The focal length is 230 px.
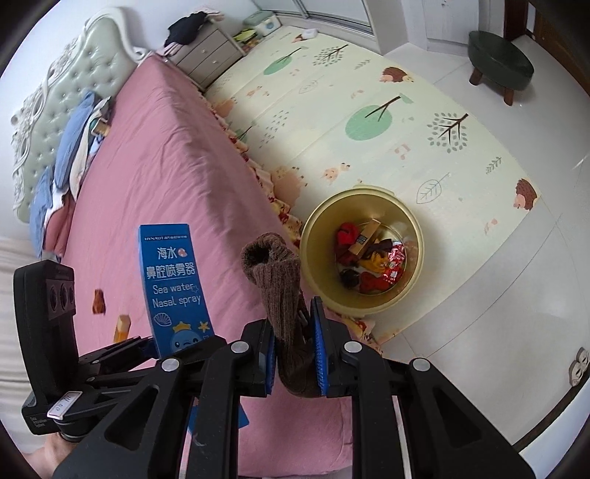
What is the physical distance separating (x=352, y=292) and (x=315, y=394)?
2.079 feet

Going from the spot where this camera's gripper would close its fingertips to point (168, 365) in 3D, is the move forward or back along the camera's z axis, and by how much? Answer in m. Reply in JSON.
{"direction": "back", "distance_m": 0.066}

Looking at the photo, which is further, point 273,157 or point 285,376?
point 273,157

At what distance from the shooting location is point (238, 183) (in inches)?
19.64

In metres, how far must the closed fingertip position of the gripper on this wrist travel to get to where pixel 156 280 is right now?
0.111

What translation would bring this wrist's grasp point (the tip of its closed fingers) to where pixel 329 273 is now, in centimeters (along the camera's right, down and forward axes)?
(10.3, 4.0, 53.0)

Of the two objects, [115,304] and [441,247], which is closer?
[115,304]

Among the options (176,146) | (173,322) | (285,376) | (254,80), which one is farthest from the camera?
(254,80)

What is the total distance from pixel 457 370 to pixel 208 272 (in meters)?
0.825

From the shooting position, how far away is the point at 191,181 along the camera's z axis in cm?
39.2

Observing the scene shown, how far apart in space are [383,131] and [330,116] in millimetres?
241

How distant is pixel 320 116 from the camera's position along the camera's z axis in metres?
0.861

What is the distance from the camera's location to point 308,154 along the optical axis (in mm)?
861

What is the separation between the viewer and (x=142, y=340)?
156mm

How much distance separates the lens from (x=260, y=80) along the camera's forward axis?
105.9 centimetres

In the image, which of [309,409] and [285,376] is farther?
[309,409]

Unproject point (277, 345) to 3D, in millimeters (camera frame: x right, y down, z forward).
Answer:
(-7, 42, 92)

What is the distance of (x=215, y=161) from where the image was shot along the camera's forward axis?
1.555 feet

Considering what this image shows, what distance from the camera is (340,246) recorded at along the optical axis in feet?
2.247

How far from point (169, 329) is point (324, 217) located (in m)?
0.471

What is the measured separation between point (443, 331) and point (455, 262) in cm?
23.3

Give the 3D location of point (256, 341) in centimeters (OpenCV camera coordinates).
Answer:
(-1.5, 3.8, 8.6)

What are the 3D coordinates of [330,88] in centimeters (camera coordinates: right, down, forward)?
(17.0, -74.2, 86.2)

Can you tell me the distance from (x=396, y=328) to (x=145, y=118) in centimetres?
111.5

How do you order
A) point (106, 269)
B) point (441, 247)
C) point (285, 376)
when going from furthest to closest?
point (441, 247), point (106, 269), point (285, 376)

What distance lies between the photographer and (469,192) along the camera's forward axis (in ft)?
1.937

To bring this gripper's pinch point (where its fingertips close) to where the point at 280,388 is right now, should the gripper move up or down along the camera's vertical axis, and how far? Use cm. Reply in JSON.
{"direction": "down", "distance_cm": 14.0}
